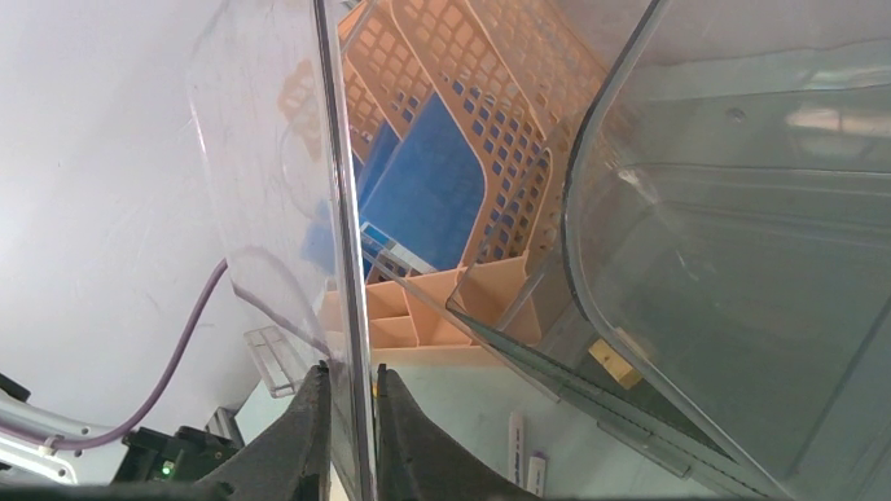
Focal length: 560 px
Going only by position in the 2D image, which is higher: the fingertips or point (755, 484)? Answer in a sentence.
The fingertips are higher in the 2D image.
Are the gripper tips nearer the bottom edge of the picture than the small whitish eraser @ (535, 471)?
No.
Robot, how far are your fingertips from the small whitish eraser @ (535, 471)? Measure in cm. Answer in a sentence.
The separation between the fingertips and the small whitish eraser @ (535, 471) measures 36 centimetres.
